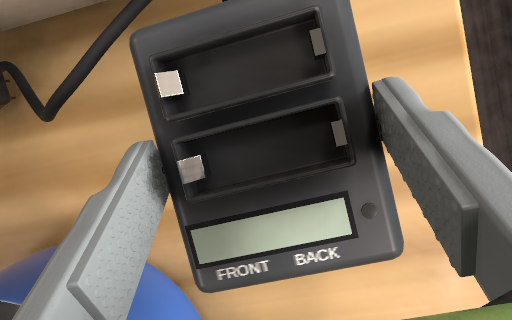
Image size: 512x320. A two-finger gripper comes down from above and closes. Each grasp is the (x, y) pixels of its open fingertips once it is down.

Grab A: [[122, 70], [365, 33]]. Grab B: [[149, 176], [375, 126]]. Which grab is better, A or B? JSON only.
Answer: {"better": "A", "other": "misses"}

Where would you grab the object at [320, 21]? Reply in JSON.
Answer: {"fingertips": [[136, 101], [357, 25]]}

